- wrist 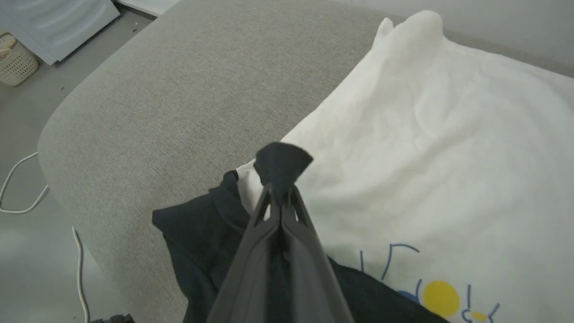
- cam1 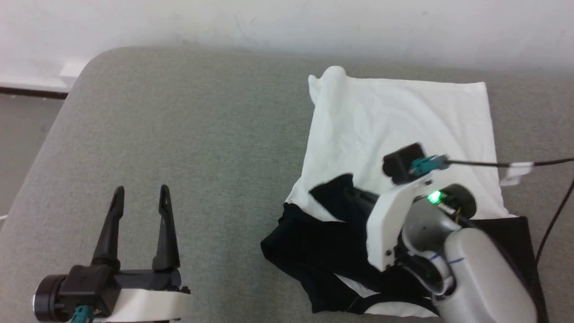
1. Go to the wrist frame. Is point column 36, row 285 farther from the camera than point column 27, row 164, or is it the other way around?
The more distant is point column 27, row 164.
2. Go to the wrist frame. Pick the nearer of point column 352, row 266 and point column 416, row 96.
It looks like point column 352, row 266 is nearer.
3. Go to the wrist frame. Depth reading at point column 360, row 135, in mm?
That's 226 mm.
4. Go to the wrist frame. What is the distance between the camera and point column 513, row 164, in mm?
198 mm or so.
